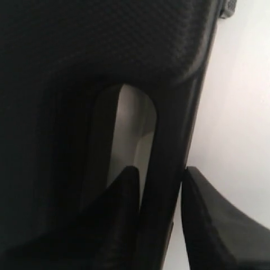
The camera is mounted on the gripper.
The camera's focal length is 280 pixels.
Lining the jaws up with the handle bar near [172, 135] requires a translation of 0.4cm to the right and 3.3cm up.
